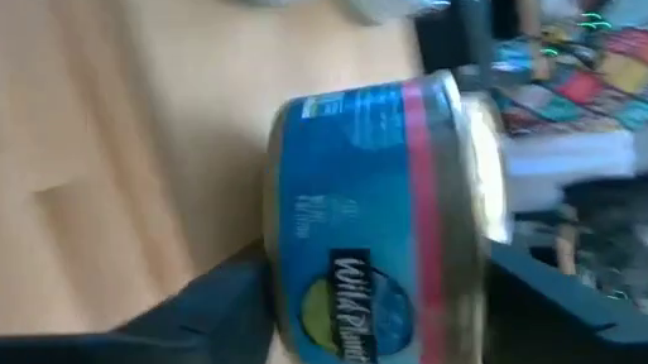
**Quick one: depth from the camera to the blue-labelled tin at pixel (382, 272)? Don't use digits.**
eight centimetres

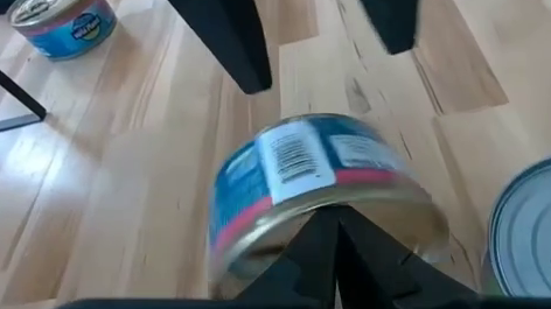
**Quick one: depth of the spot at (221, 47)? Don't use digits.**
ten centimetres

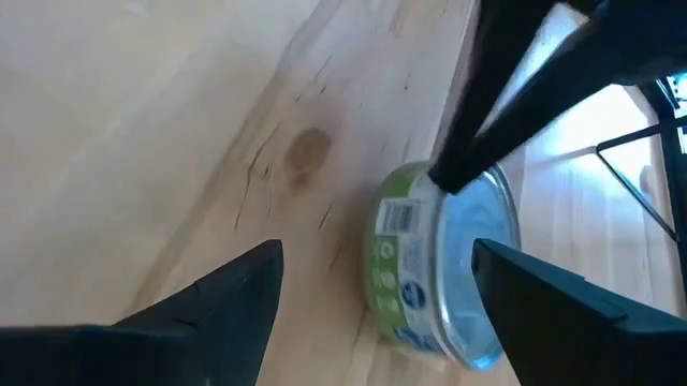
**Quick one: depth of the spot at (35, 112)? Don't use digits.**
ten centimetres

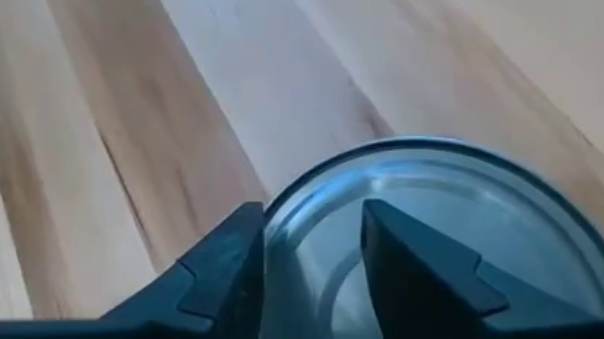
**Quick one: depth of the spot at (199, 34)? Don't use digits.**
seventeen centimetres

